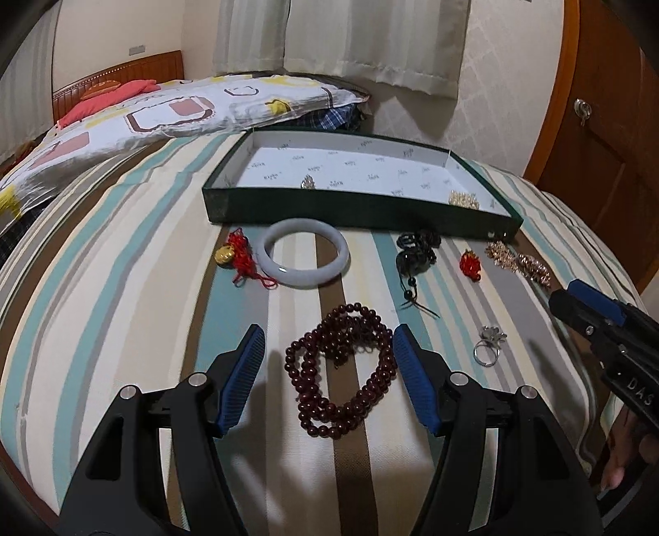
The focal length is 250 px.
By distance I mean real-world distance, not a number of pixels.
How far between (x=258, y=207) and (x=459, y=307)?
0.586 ft

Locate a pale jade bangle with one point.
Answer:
(305,258)

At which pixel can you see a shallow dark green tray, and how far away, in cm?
[288,206], 20.4 cm

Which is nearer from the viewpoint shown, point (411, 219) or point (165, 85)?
point (411, 219)

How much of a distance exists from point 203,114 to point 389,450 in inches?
30.94

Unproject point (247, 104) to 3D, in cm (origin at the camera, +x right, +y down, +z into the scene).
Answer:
(-25.5, -49.7, 64.0)

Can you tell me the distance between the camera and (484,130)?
28.20 inches

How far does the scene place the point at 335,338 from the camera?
135 mm

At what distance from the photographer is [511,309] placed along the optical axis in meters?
0.174

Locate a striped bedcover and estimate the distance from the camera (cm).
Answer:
[124,268], 15.8 cm

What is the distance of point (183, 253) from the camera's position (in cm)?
17.9

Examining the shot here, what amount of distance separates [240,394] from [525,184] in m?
0.680

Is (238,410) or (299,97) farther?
(299,97)

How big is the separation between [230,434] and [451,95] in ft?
3.463

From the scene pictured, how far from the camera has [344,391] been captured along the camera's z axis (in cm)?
12.2

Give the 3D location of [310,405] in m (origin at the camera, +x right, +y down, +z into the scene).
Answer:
(-0.009, 0.067, 0.109)

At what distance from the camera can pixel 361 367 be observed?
0.436ft

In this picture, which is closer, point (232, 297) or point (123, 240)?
point (232, 297)

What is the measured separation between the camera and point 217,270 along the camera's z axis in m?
0.171

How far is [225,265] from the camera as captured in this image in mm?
176
